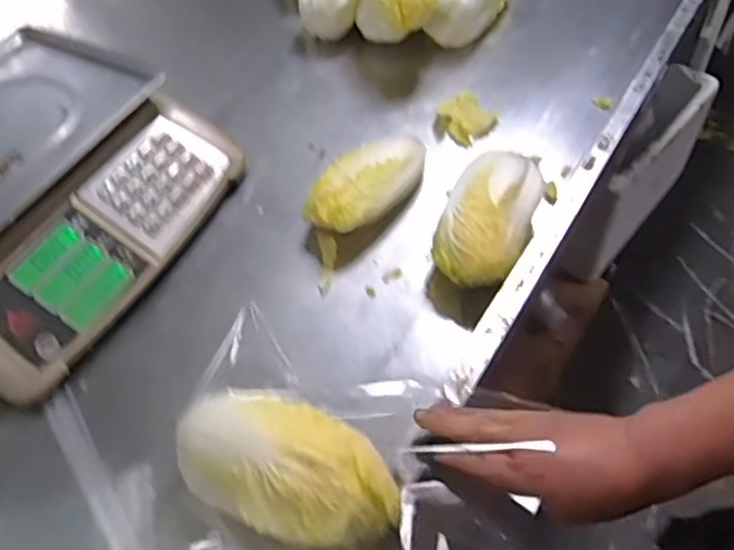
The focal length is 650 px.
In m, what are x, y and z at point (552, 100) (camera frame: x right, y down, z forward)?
(0.231, -0.220, 0.788)

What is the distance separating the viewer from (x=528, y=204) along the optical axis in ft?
2.075

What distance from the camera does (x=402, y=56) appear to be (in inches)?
33.24

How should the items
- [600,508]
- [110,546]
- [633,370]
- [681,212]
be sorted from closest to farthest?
[600,508] < [110,546] < [633,370] < [681,212]

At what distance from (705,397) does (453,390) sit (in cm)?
19.4

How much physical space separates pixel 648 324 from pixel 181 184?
1.116m

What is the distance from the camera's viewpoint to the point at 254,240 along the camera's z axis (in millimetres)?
705

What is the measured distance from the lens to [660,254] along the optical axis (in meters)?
1.524

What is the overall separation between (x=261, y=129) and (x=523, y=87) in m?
0.333

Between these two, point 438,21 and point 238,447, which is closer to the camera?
point 238,447

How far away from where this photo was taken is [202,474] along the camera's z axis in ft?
1.657

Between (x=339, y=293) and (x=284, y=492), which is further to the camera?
(x=339, y=293)

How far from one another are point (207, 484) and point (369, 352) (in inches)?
7.08

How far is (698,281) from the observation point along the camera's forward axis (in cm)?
148.6

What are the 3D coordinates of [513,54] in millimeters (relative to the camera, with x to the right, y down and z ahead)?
(192, -292, 826)

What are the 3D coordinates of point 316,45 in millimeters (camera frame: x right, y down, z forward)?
(-70, -319, 865)

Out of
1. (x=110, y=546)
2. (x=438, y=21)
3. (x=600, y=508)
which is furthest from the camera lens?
(x=438, y=21)

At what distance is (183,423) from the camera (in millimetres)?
519

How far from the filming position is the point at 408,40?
0.833m

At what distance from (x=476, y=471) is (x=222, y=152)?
0.439 m

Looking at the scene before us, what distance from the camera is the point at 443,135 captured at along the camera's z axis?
0.779 meters

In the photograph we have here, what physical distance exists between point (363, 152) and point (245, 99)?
9.94 inches

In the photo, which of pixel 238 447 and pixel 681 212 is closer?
pixel 238 447
